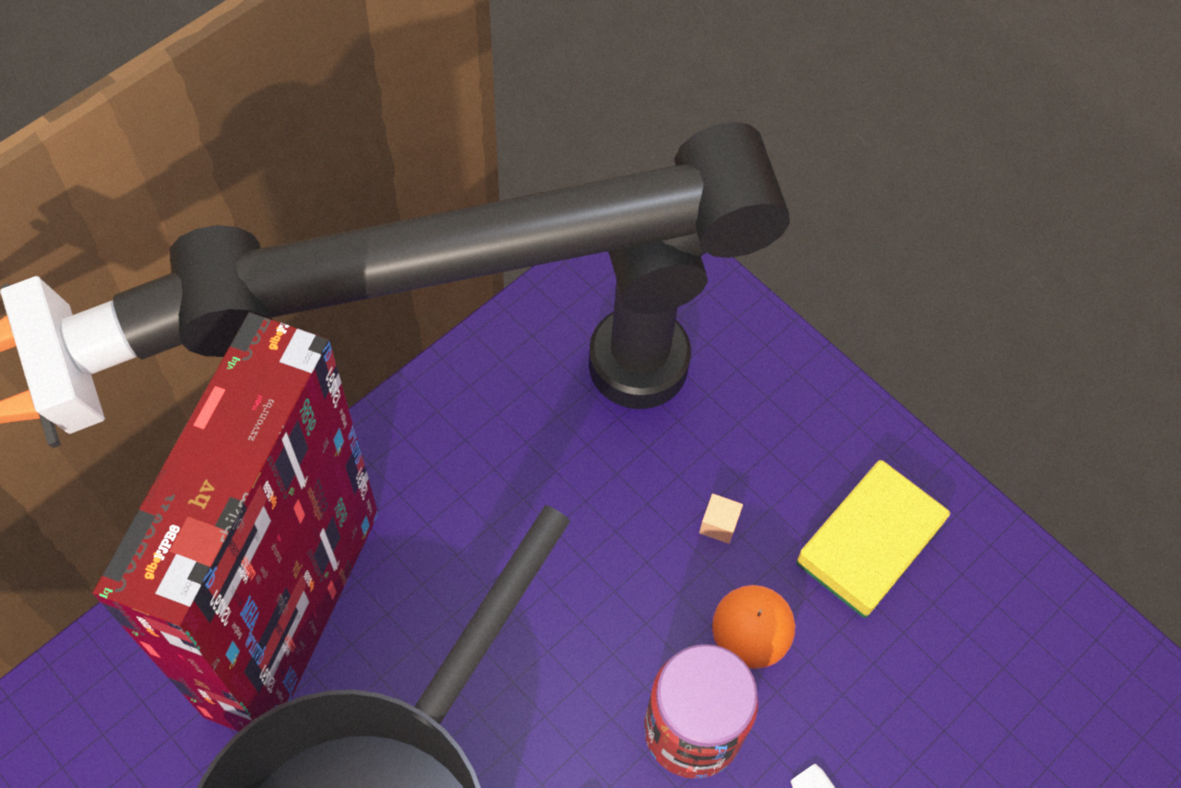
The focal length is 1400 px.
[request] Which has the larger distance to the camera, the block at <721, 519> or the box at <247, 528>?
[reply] The block
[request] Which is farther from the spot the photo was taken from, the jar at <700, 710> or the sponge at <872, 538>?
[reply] The sponge
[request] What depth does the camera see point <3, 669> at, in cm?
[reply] 155.1 centimeters
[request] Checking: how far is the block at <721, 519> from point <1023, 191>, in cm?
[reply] 125.7 centimeters
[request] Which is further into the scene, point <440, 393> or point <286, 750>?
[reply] Point <440, 393>
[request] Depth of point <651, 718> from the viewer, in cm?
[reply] 99.9 centimeters
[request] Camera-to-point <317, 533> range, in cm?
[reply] 99.5 centimeters
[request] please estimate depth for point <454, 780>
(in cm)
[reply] 104.4 centimeters
